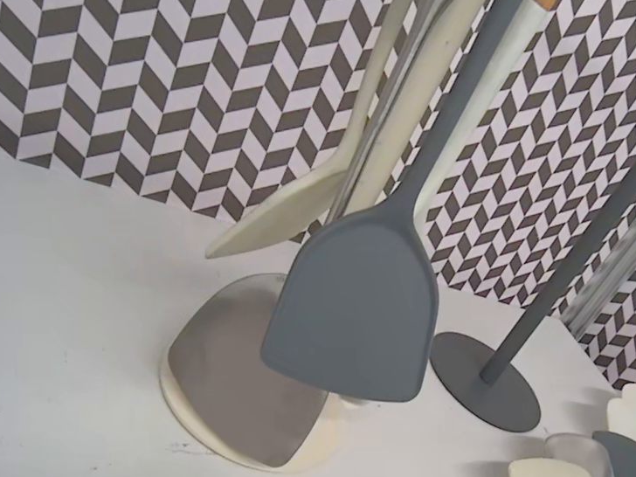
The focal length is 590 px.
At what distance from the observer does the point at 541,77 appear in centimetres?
66.4

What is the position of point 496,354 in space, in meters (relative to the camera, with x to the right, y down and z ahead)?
(0.190, 0.116, 0.590)

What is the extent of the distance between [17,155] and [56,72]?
78mm

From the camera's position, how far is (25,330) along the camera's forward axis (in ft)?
1.272

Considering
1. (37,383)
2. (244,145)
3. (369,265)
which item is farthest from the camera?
(244,145)

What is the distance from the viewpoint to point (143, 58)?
1.767ft

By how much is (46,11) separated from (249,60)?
160mm

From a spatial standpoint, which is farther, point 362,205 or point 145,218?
point 145,218

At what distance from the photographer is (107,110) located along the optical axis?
550 mm

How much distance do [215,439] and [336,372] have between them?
0.099 metres

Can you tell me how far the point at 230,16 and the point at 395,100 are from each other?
281 mm

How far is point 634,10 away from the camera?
2.150ft

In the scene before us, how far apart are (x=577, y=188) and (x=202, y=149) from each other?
484 mm

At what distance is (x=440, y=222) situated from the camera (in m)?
0.726

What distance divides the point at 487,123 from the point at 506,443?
1.099 ft

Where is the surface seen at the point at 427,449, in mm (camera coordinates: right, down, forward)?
(94, 168, 468)

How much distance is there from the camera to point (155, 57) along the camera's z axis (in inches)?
21.31

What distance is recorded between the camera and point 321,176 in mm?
340

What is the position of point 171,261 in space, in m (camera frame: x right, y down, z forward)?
(-0.124, 0.024, 0.527)

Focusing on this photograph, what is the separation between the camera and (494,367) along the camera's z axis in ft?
1.934

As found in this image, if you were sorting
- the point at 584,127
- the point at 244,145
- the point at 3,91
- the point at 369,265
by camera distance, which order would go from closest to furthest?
the point at 369,265 → the point at 3,91 → the point at 244,145 → the point at 584,127

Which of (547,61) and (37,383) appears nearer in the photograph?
(37,383)

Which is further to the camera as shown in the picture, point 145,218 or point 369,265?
point 145,218
